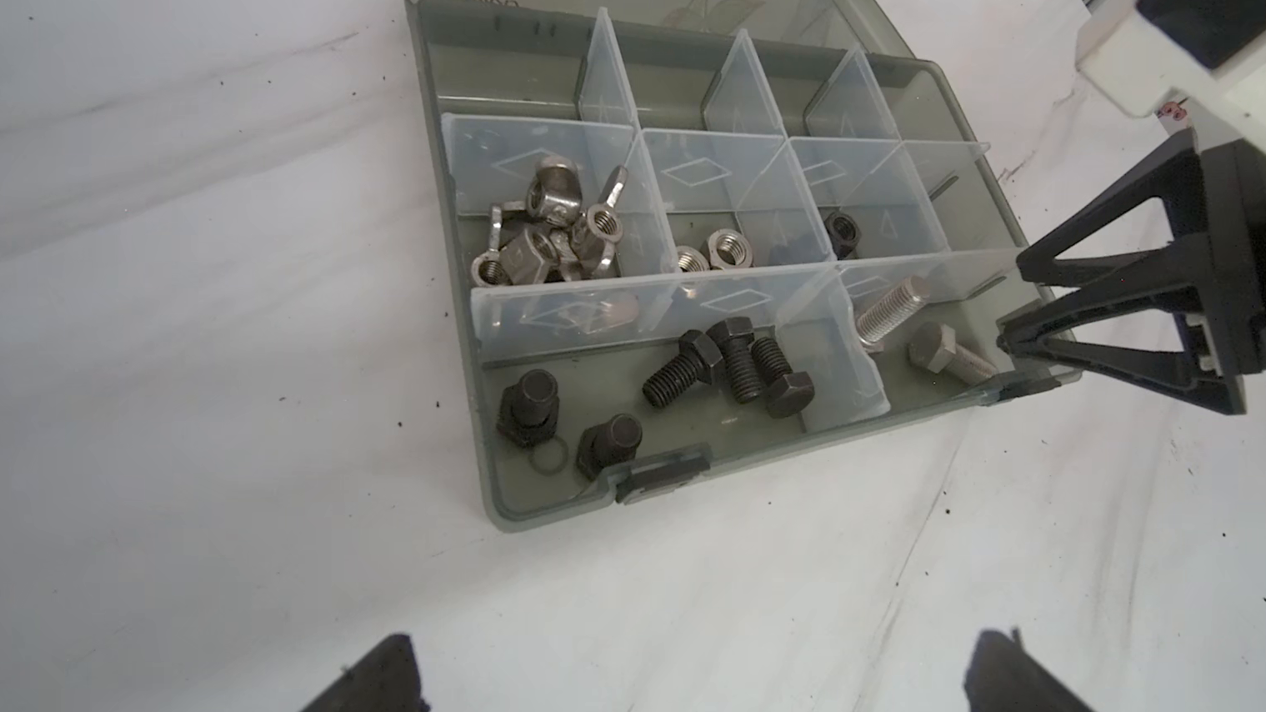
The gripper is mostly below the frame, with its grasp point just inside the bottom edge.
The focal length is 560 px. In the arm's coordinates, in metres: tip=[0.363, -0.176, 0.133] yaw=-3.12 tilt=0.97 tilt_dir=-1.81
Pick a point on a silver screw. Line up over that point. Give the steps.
Silver screw: pixel (902, 301)
Where the gripper would land: (564, 658)
Error right in the picture ≈ 0.146 m
Error up in the picture ≈ 0.147 m
Picture right, in the arm's axes = (cos(yaw), sin(yaw)) = (cos(-3.12), sin(-3.12)) = (-1.000, -0.022)
Picture up, in the arm's axes = (-sin(yaw), cos(yaw)) = (0.022, -1.000)
Move = error right × picture right + error up × picture up = 0.146 × (-1.000, -0.022) + 0.147 × (0.022, -1.000) = (-0.143, -0.150) m
Target = tip + move = (0.363, -0.176) + (-0.143, -0.150) = (0.220, -0.326) m
Distance to move = √((-0.143)² + (-0.150)²) = 0.207 m
Lined up to begin with (within 0.02 m)? 0.207 ≥ 0.02, so no
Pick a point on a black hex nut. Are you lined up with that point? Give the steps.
Black hex nut: pixel (530, 401)
Where the gripper would land: (564, 658)
Error right in the picture ≈ -0.025 m
Error up in the picture ≈ 0.075 m
Picture right, in the arm's axes = (cos(yaw), sin(yaw)) = (cos(-3.12), sin(-3.12)) = (-1.000, -0.022)
Picture up, in the arm's axes = (-sin(yaw), cos(yaw)) = (0.022, -1.000)
Move = error right × picture right + error up × picture up = -0.025 × (-1.000, -0.022) + 0.075 × (0.022, -1.000) = (0.027, -0.074) m
Target = tip + move = (0.363, -0.176) + (0.027, -0.074) = (0.390, -0.250) m
Distance to move = √(0.027² + (-0.074)²) = 0.079 m
Lined up (within 0.02 m)? 0.079 ≥ 0.02, so no
